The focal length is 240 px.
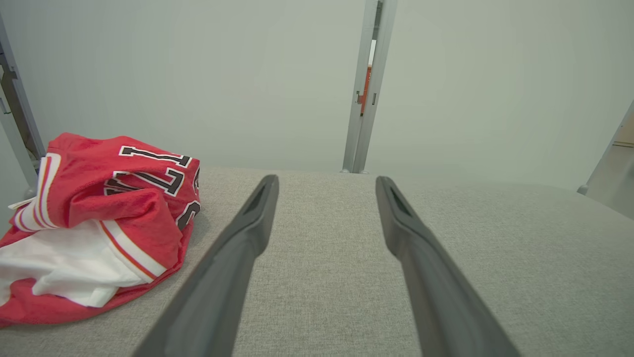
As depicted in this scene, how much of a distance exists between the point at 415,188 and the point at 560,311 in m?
0.266

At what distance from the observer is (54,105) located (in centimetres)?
67.6

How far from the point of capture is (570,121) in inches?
32.20

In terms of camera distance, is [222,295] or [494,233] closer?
[222,295]

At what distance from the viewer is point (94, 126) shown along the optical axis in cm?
71.2

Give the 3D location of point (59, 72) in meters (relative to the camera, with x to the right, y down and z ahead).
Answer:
(-0.720, -0.278, 0.639)

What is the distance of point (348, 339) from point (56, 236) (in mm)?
286

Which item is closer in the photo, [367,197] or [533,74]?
[367,197]

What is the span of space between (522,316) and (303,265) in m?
0.236

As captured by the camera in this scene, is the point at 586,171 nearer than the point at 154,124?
No

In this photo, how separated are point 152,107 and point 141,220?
62.9cm

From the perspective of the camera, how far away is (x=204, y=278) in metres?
0.062

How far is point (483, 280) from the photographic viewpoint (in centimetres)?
27.6

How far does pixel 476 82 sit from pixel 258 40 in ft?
2.170

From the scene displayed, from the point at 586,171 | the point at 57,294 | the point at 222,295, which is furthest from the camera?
the point at 586,171

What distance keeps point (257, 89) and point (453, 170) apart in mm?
726

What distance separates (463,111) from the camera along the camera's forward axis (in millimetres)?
775

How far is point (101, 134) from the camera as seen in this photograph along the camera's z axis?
719mm

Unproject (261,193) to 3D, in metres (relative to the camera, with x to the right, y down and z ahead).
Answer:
(-0.022, 0.009, 0.096)

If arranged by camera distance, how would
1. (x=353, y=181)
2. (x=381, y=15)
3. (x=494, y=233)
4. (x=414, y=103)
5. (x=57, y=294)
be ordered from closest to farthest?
(x=57, y=294)
(x=494, y=233)
(x=353, y=181)
(x=381, y=15)
(x=414, y=103)

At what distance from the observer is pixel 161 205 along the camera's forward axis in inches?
8.81

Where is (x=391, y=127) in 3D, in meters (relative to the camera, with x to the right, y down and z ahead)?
(0.242, -0.142, 0.782)

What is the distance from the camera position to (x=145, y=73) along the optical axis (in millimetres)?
661
